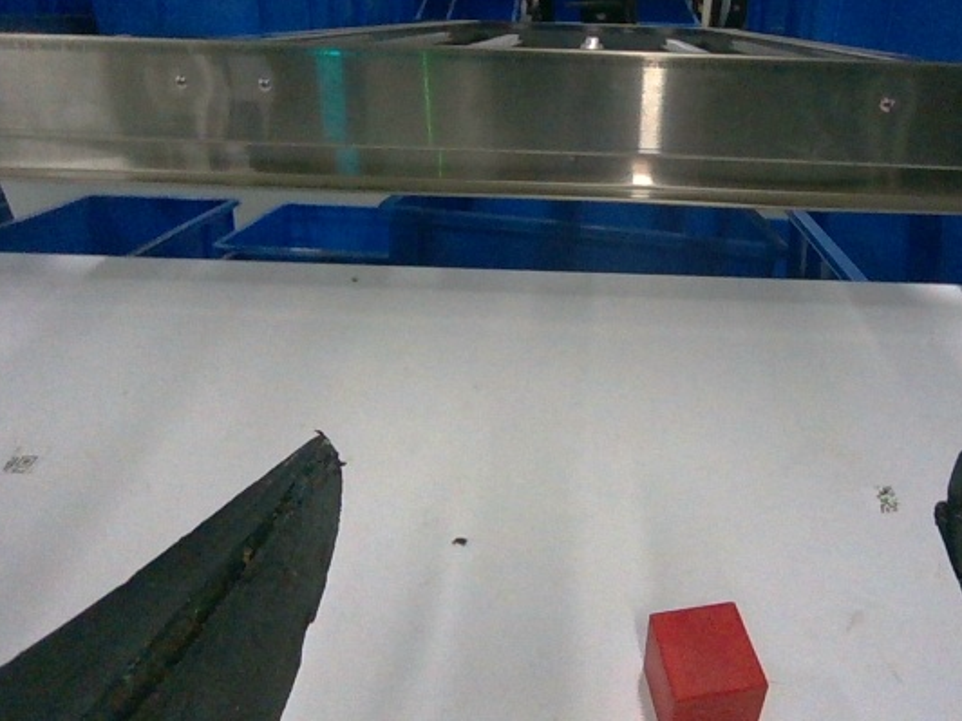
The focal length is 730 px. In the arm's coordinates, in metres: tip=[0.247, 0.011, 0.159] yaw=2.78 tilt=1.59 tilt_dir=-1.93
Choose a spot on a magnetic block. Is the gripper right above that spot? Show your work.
Magnetic block: at (704, 662)
Spot straight below the gripper: below the picture
Error right in the picture ≈ 0.037 m
Error up in the picture ≈ 0.086 m
Picture right, in the arm's axes = (cos(yaw), sin(yaw)) = (cos(2.78), sin(2.78)) = (-0.935, 0.354)
Picture up, in the arm's axes = (-sin(yaw), cos(yaw)) = (-0.354, -0.935)
Move = error right × picture right + error up × picture up = 0.037 × (-0.935, 0.354) + 0.086 × (-0.354, -0.935) = (-0.065, -0.067) m
Goal = tip + move = (0.247, 0.011) + (-0.065, -0.067) = (0.182, -0.056) m
Length of the move = √((-0.065)² + (-0.067)²) = 0.093 m
Lined up (within 0.02 m)? 0.093 ≥ 0.02, so no
